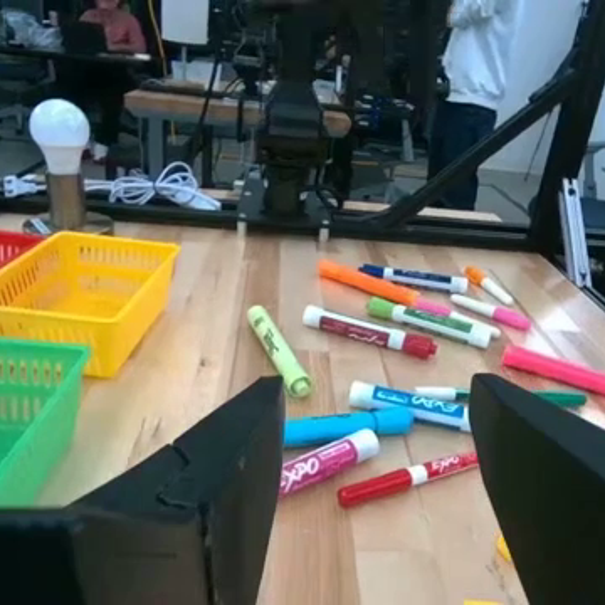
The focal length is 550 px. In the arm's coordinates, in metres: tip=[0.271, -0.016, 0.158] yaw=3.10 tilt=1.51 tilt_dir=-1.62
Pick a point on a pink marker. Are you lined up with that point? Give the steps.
Pink marker: at (305, 471)
Spot straight below the gripper: below the picture
Error right in the picture ~ -0.018 m
Error up in the picture ~ 0.157 m
Picture right, in the arm's axes = (cos(yaw), sin(yaw)) = (cos(3.10), sin(3.10)) = (-0.999, 0.042)
Picture up, in the arm's axes = (-sin(yaw), cos(yaw)) = (-0.042, -0.999)
Move = error right * picture right + error up * picture up = -0.018 * (-0.999, 0.042) + 0.157 * (-0.042, -0.999) = (0.011, -0.158) m
Target = tip + move = (0.271, -0.016) + (0.011, -0.158) = (0.282, -0.174) m
Distance to move = sqrt(0.011**2 + (-0.158)**2) = 0.158 m
Lined up (within 0.02 m)? 0.158 >= 0.02, so no
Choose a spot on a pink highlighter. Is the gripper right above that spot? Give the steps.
Pink highlighter: at (521, 358)
Spot straight below the gripper: below the picture
Error right in the picture ~ 0.160 m
Error up in the picture ~ 0.318 m
Picture right, in the arm's axes = (cos(yaw), sin(yaw)) = (cos(3.10), sin(3.10)) = (-0.999, 0.042)
Picture up, in the arm's axes = (-sin(yaw), cos(yaw)) = (-0.042, -0.999)
Move = error right * picture right + error up * picture up = 0.160 * (-0.999, 0.042) + 0.318 * (-0.042, -0.999) = (-0.173, -0.311) m
Target = tip + move = (0.271, -0.016) + (-0.173, -0.311) = (0.098, -0.327) m
Distance to move = sqrt((-0.173)**2 + (-0.311)**2) = 0.356 m
Lined up (within 0.02 m)? 0.356 >= 0.02, so no
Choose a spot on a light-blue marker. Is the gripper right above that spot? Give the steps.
Light-blue marker: at (372, 397)
Spot straight below the gripper: below the picture
Error right in the picture ~ 0.026 m
Error up in the picture ~ 0.238 m
Picture right, in the arm's axes = (cos(yaw), sin(yaw)) = (cos(3.10), sin(3.10)) = (-0.999, 0.042)
Picture up, in the arm's axes = (-sin(yaw), cos(yaw)) = (-0.042, -0.999)
Move = error right * picture right + error up * picture up = 0.026 * (-0.999, 0.042) + 0.238 * (-0.042, -0.999) = (-0.036, -0.237) m
Target = tip + move = (0.271, -0.016) + (-0.036, -0.237) = (0.235, -0.253) m
Distance to move = sqrt((-0.036)**2 + (-0.237)**2) = 0.240 m
Lined up (within 0.02 m)? 0.240 >= 0.02, so no
